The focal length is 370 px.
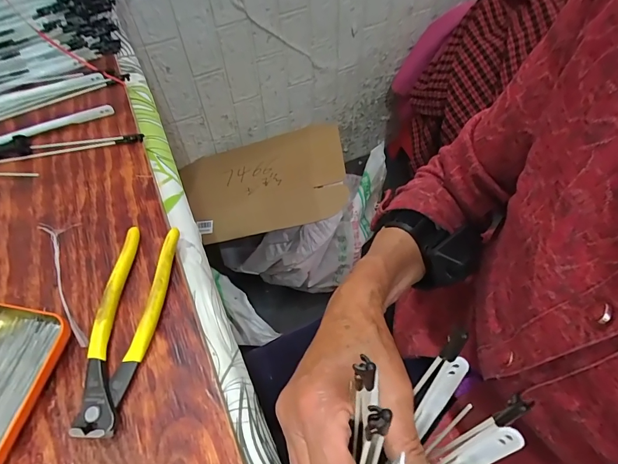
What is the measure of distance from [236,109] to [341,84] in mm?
356

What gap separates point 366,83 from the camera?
4.096ft

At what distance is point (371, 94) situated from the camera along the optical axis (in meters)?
1.293

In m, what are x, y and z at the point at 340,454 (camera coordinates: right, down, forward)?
(0.016, 0.113, 0.189)

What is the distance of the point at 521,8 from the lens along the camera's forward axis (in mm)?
877

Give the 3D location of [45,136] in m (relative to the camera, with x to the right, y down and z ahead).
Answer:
(-0.297, -0.108, 0.418)

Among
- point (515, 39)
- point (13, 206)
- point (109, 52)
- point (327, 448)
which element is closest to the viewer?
point (327, 448)

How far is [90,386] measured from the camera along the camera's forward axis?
262 millimetres

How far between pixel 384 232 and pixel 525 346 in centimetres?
15.0

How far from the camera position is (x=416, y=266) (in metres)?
0.336

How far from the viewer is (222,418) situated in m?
0.262

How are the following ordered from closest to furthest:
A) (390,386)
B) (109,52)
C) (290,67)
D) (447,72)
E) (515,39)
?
(390,386), (109,52), (515,39), (447,72), (290,67)

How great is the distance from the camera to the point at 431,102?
101.5cm

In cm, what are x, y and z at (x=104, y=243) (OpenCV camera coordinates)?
(-19.0, 1.1, 34.4)

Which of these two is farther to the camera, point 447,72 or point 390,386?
point 447,72

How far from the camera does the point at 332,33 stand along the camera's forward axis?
1048 millimetres

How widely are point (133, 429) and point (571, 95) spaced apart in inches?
13.90

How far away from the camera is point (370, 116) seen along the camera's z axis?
1375 millimetres

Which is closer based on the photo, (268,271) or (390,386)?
(390,386)

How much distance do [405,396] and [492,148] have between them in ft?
0.723

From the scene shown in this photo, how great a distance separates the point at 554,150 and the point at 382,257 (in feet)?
0.449

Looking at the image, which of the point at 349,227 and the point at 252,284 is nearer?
the point at 349,227

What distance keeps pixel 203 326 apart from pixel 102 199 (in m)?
0.174
